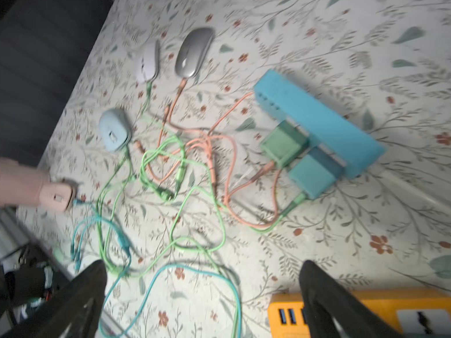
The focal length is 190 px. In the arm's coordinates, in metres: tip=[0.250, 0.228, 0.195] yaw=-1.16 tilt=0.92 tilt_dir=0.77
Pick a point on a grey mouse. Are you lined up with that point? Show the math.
Grey mouse: at (195, 45)
Spot straight below the gripper: (265, 255)
Offset right in the image ≈ -0.091 m
Offset up in the image ≈ 0.345 m
Image right, in the arm's axes = (cos(yaw), sin(yaw)) = (cos(-1.16), sin(-1.16)) = (0.399, -0.917)
Image up, in the arm's axes = (-sin(yaw), cos(yaw)) = (0.917, 0.399)
Move = offset right × image right + offset up × image up = -0.091 × (0.399, -0.917) + 0.345 × (0.917, 0.399) = (0.280, 0.221) m
Goal = tip + move = (0.250, 0.228) + (0.280, 0.221) = (0.530, 0.449) m
Length of the move = √(0.280² + 0.221²) = 0.357 m
Lined up (within 0.02 m)? 0.357 ≥ 0.02, so no
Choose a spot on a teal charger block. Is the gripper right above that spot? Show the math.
Teal charger block: at (316, 171)
Spot straight below the gripper: (265, 255)
Offset right in the image ≈ 0.072 m
Offset up in the image ≈ 0.086 m
Image right, in the arm's axes = (cos(yaw), sin(yaw)) = (cos(-1.16), sin(-1.16)) = (0.399, -0.917)
Image up, in the arm's axes = (-sin(yaw), cos(yaw)) = (0.917, 0.399)
Move = offset right × image right + offset up × image up = 0.072 × (0.399, -0.917) + 0.086 × (0.917, 0.399) = (0.108, -0.032) m
Goal = tip + move = (0.250, 0.228) + (0.108, -0.032) = (0.358, 0.196) m
Length of the move = √(0.108² + (-0.032)²) = 0.113 m
Lined up (within 0.02 m)? 0.113 ≥ 0.02, so no
